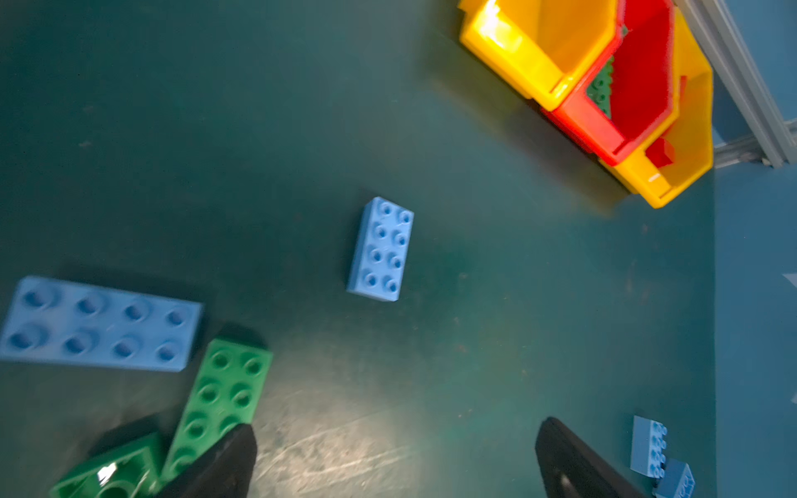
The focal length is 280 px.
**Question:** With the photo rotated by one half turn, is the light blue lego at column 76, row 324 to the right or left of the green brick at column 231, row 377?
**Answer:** right

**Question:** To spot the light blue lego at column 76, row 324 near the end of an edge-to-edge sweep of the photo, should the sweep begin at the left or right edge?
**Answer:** right

